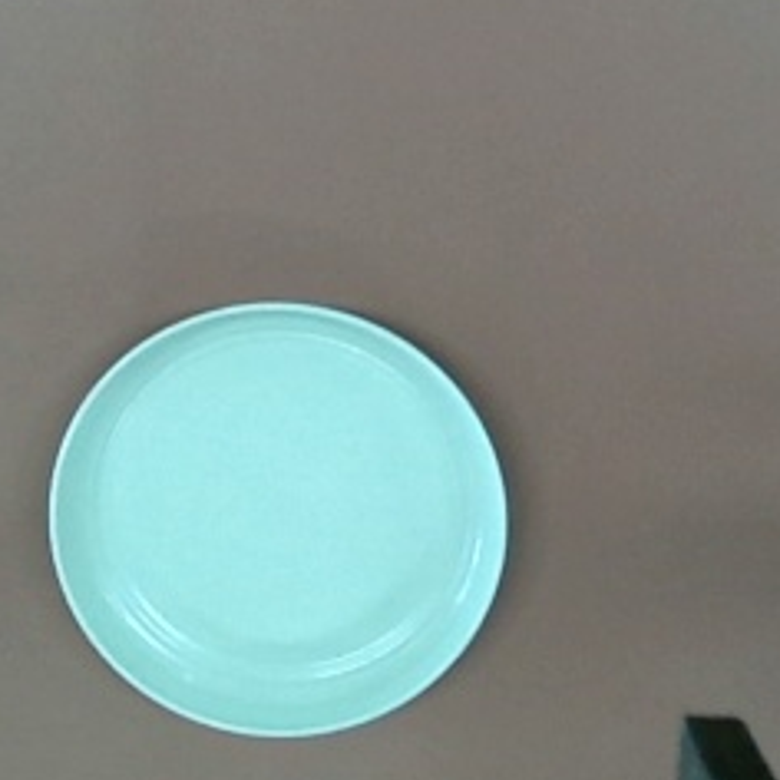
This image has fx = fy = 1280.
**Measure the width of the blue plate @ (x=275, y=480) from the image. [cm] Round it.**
Approximately 20 cm

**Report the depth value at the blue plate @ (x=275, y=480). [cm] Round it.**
Approximately 57 cm

